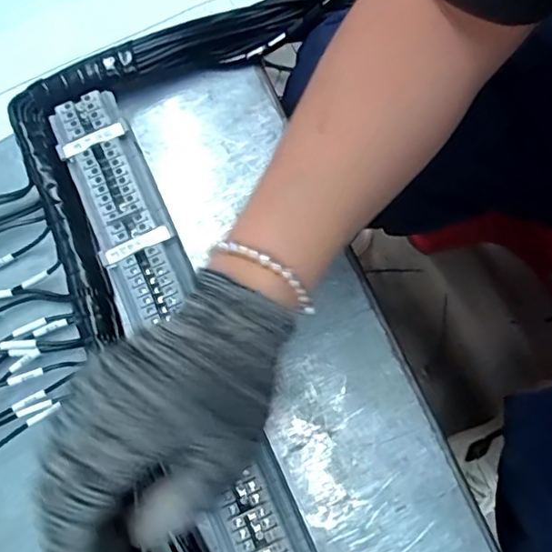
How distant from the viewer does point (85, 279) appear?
1.100 ft

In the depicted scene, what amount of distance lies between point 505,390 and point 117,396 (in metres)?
0.685

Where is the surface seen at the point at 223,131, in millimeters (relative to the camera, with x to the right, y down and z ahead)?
(-37, -103, 385)

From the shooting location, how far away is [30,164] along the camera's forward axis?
354mm

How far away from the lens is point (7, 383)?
0.336 metres

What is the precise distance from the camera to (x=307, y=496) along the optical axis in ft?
1.112

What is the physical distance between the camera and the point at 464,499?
342mm

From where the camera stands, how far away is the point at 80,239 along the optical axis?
1.113 ft

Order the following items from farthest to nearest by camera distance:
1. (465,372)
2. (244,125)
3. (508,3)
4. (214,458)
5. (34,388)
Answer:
(465,372) → (244,125) → (34,388) → (508,3) → (214,458)

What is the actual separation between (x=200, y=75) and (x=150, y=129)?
0.054 meters

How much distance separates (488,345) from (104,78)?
65.2cm

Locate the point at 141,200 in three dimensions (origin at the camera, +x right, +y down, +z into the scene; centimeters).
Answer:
(-8.0, -4.5, 32.5)

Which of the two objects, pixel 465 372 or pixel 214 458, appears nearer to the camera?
pixel 214 458

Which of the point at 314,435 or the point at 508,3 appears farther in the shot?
the point at 314,435

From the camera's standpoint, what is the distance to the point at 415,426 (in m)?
0.348

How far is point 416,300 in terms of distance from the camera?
0.825 meters

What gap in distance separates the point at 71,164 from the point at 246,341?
173 mm

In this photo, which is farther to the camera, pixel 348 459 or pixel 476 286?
pixel 476 286

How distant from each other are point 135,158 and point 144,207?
3.5cm

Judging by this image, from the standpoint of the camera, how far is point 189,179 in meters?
0.378

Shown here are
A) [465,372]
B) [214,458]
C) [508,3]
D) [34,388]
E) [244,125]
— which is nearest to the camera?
[214,458]

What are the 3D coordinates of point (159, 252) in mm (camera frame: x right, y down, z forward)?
(-68, -14, 319)

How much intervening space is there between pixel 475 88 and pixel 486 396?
576 mm
